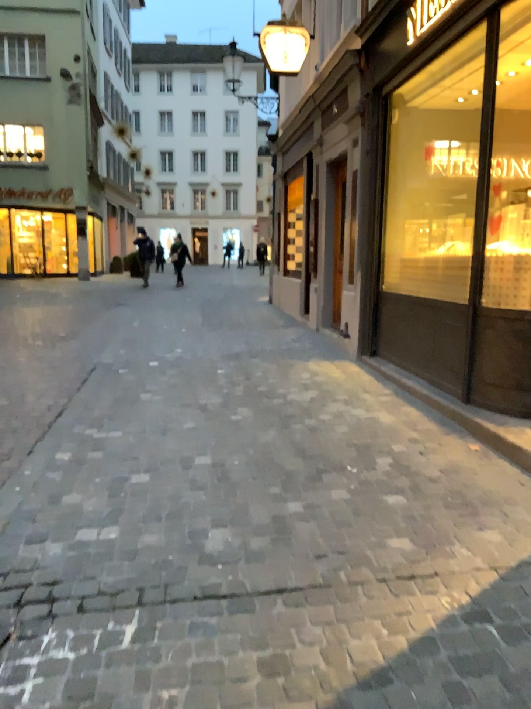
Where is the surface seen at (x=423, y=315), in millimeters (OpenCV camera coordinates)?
(1335, -260, 4980)

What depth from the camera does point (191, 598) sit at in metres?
2.12

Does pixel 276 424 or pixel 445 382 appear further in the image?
pixel 445 382

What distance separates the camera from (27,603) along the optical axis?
212 cm

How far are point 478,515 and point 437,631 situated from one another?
931 millimetres

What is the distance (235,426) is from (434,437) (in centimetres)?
134

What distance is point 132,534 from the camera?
2609 millimetres

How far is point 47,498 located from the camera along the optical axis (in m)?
3.03

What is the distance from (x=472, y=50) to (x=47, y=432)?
415 centimetres

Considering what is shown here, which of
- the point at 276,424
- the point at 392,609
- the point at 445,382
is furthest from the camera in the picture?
the point at 445,382

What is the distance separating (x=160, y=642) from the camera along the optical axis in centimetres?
188

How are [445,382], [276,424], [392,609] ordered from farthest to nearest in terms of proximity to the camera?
[445,382] → [276,424] → [392,609]

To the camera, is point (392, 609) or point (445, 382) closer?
point (392, 609)

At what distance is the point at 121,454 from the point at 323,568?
5.66 ft

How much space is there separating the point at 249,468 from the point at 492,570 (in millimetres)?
1475

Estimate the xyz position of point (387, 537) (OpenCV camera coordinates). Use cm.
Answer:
(53, 82, 255)

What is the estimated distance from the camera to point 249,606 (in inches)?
81.4

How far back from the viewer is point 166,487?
3123 mm

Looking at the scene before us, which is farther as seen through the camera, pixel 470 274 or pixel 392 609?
pixel 470 274

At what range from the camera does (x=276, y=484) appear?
3143 mm

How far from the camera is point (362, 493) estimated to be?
3.01 meters

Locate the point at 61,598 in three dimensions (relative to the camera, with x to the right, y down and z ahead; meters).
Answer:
(-0.74, 0.91, 2.14)

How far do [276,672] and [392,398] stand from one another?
3360mm
